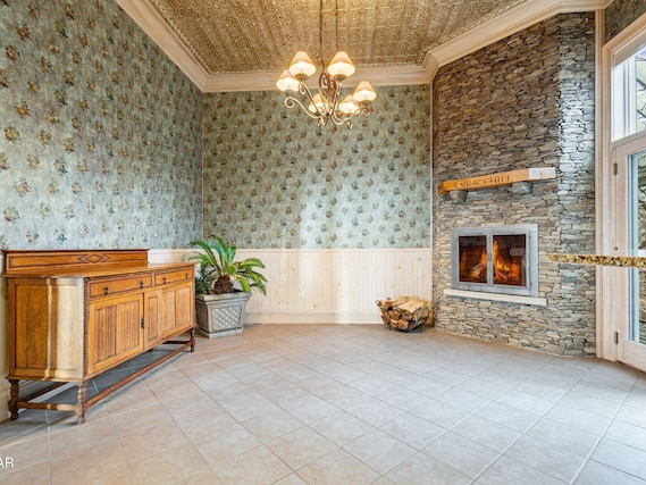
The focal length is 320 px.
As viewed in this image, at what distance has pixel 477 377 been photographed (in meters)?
2.67

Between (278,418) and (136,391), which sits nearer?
(278,418)

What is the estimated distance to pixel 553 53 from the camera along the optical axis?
326 centimetres

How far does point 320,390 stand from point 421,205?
3042mm

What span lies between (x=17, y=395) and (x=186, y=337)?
1802mm

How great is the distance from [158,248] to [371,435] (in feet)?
9.96

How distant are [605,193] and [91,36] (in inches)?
194

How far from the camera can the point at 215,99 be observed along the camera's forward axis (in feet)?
15.7

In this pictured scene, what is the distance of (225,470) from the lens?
5.18ft

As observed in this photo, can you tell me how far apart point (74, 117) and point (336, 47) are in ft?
9.82

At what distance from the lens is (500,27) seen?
357 centimetres

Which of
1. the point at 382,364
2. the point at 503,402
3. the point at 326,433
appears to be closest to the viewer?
the point at 326,433

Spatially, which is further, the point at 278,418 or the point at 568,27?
the point at 568,27

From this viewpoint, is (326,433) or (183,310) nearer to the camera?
(326,433)

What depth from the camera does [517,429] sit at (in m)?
1.90

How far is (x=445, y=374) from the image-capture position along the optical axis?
108 inches

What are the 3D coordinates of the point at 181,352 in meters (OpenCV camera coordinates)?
(-1.47, 1.14, 3.34)

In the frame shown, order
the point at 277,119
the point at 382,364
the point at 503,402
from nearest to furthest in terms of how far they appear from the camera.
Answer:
1. the point at 503,402
2. the point at 382,364
3. the point at 277,119

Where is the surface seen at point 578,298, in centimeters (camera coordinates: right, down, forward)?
(257, 56, 320)

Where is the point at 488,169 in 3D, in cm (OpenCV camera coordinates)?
(192, -84, 370)

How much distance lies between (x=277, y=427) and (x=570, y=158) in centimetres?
363

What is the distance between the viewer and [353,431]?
190cm

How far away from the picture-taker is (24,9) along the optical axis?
2.20 m
